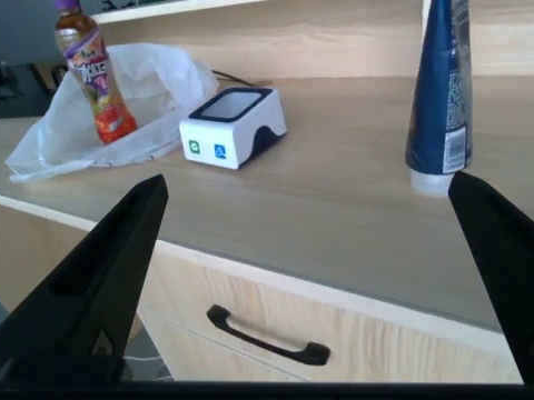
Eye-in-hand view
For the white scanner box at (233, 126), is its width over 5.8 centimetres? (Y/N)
Y.

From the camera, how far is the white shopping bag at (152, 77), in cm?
68.9

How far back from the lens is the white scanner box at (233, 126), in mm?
423

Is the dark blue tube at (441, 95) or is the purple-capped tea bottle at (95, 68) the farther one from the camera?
purple-capped tea bottle

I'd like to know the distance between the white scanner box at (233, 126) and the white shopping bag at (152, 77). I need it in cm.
35.8

